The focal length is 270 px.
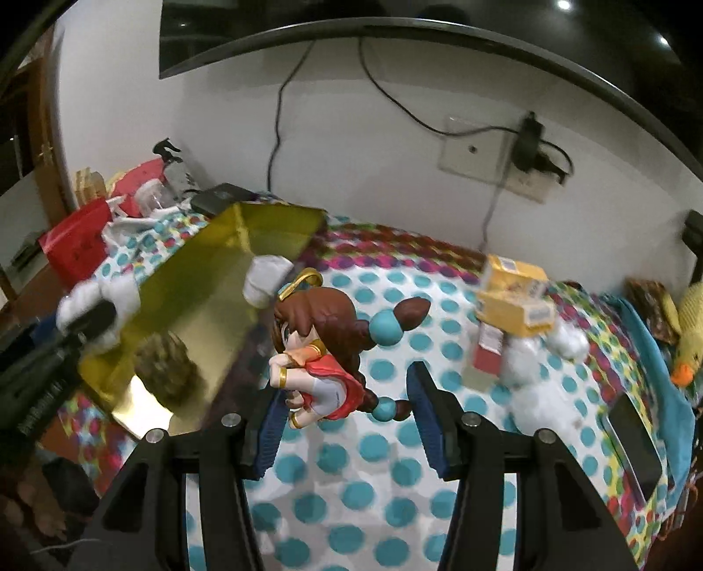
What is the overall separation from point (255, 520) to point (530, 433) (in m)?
0.226

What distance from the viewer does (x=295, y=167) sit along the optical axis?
0.440 metres

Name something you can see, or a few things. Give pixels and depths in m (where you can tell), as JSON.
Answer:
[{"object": "white plush toy", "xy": [541, 387], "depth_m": 0.183}, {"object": "yellow carton", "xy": [512, 299]}, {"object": "phone", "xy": [633, 444]}, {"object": "gold tray", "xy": [273, 220], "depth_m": 0.383}, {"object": "red box", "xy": [488, 347], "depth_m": 0.225}, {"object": "doll", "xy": [323, 352], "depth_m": 0.096}]

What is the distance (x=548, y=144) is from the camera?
0.255 meters

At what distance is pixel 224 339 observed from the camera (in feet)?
0.821

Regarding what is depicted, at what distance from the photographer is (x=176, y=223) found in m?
0.419

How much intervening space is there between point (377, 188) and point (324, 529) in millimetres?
442

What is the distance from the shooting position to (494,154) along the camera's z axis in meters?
0.302

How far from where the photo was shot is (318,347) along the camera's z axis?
9.6 centimetres

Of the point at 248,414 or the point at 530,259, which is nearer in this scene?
the point at 248,414

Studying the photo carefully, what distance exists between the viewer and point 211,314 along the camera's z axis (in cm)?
27.2

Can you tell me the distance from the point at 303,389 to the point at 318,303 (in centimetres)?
3.8

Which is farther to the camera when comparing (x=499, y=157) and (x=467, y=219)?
(x=467, y=219)

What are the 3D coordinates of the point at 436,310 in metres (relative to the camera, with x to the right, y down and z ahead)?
(0.098, 0.014, 0.302)

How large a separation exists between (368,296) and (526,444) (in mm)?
257

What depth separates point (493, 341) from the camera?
0.756 feet

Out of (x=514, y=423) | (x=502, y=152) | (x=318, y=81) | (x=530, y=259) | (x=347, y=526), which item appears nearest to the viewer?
(x=347, y=526)

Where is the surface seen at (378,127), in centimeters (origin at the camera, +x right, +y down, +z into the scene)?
(4.1, -25.7, 34.7)
